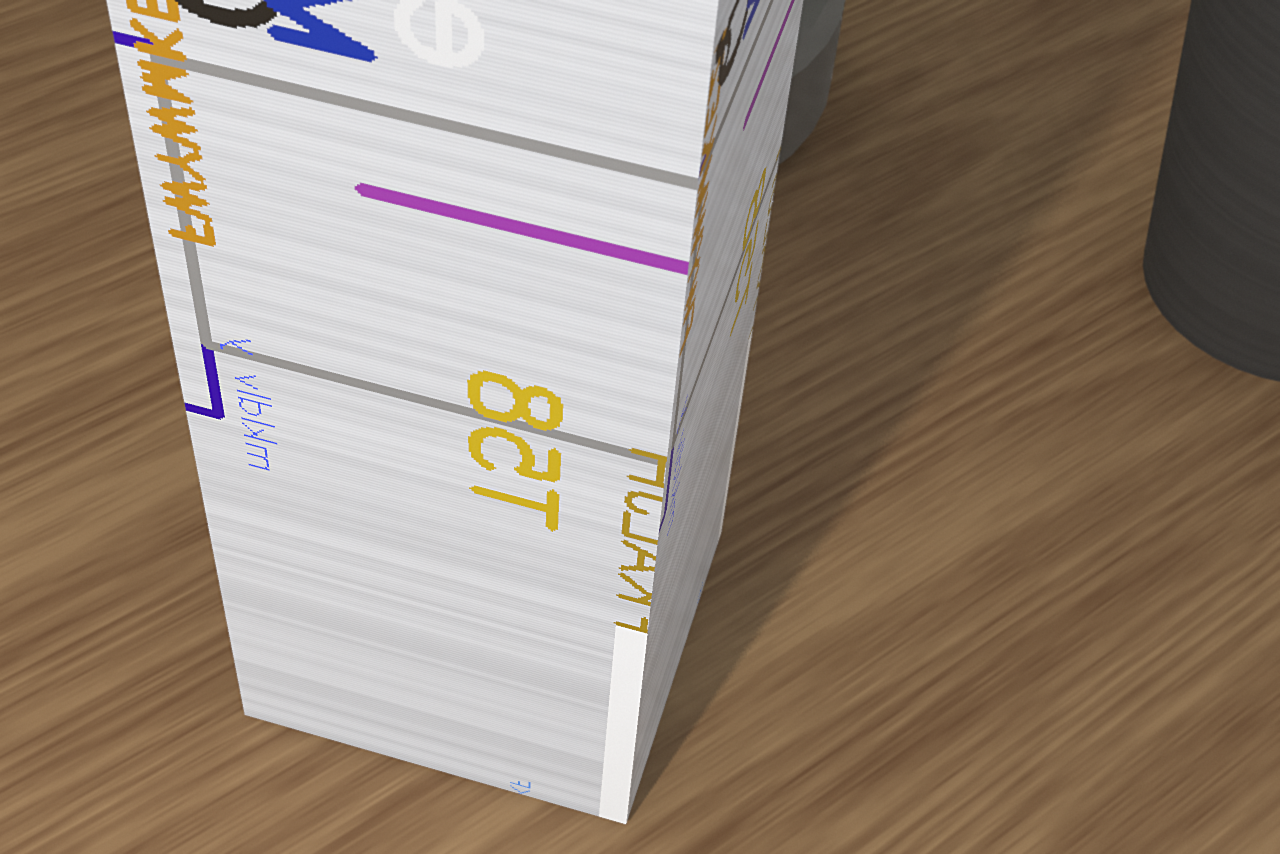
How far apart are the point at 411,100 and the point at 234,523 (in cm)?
10.2

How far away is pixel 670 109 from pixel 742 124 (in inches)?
1.41

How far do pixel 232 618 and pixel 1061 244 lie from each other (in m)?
0.227

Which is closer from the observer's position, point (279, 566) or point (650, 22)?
point (650, 22)

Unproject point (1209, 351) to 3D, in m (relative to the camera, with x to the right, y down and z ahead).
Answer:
(0.131, -0.017, 0.416)

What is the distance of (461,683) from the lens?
1.013 ft

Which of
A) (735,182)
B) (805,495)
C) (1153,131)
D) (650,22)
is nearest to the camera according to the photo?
(650,22)

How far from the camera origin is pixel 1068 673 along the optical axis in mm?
357

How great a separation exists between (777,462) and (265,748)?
124mm

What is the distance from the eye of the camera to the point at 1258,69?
14.05 inches

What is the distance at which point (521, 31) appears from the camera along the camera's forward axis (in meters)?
0.204

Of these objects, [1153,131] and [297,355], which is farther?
[1153,131]

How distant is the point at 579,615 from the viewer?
0.932 ft

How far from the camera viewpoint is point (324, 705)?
327 mm

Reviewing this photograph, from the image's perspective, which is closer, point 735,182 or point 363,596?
point 735,182

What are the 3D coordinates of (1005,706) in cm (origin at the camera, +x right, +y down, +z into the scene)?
(7.1, 5.4, 35.1)

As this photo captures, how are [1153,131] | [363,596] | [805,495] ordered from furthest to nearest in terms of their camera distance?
1. [1153,131]
2. [805,495]
3. [363,596]

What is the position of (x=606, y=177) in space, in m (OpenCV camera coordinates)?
(-0.004, -0.030, 0.216)

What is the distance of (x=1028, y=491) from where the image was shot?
387mm

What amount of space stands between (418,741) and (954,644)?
0.108 metres

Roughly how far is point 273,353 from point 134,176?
7.74 inches

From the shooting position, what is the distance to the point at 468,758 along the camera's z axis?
32.7 centimetres

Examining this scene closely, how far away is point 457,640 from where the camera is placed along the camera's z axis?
29.9cm
